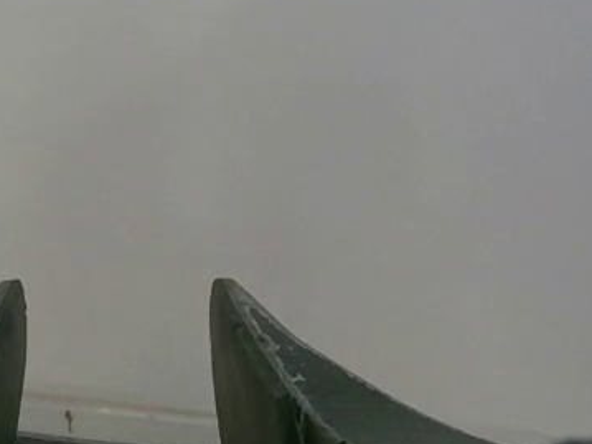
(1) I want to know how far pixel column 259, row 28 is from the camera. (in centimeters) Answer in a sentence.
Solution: I'd estimate 41.1 cm.
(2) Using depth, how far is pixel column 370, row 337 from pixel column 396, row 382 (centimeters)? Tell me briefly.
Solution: Somewhere around 6.0 cm.
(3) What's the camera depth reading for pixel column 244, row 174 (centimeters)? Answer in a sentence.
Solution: It's roughly 47.8 cm from the lens.
